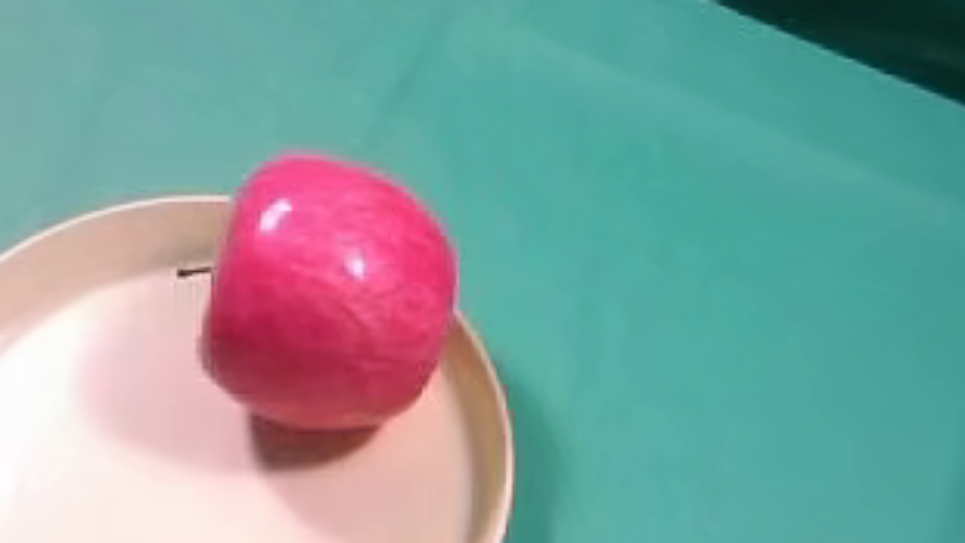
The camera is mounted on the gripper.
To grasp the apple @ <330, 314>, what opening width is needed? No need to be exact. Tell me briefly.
For the apple @ <330, 314>, the width is 7 centimetres.
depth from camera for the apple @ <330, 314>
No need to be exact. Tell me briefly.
Along the camera's viewing axis, the apple @ <330, 314> is 41 centimetres out.
